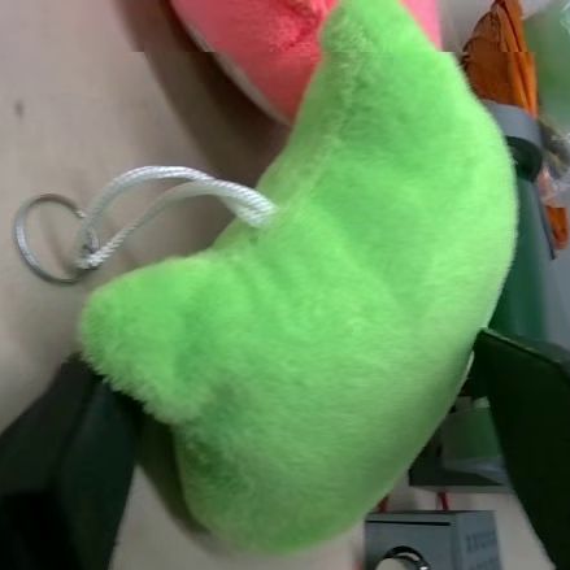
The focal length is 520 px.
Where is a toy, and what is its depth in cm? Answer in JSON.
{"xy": [299, 351], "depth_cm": 7.9}
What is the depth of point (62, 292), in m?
0.097
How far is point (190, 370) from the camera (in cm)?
7.5
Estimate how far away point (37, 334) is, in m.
0.090
